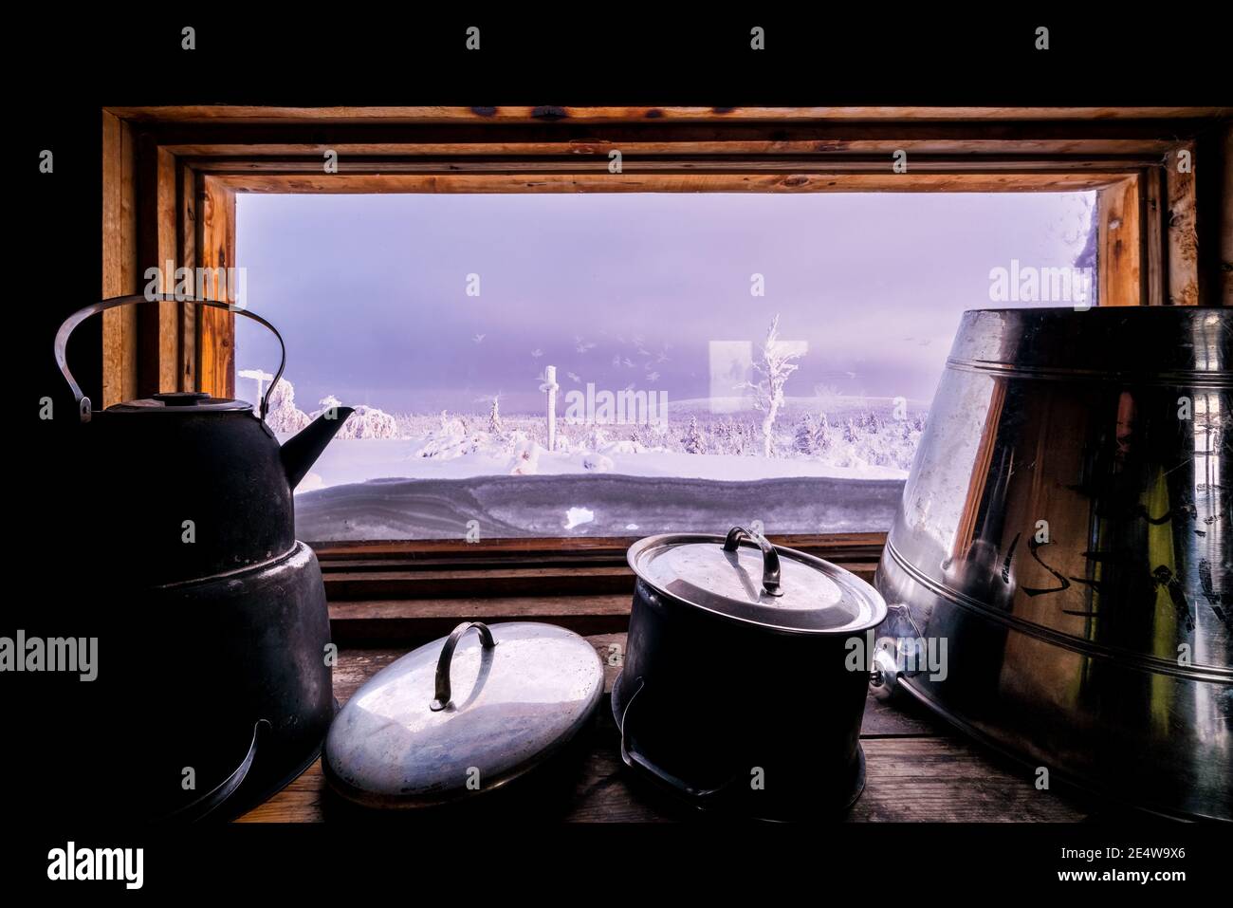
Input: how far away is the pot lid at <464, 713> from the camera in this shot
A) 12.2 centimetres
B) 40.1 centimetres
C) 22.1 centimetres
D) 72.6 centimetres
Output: B)
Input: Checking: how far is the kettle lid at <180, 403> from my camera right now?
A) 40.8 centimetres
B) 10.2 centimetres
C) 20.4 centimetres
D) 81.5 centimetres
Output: A)
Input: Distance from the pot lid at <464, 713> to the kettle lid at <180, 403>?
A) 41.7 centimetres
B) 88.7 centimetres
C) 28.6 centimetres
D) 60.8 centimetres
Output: C)
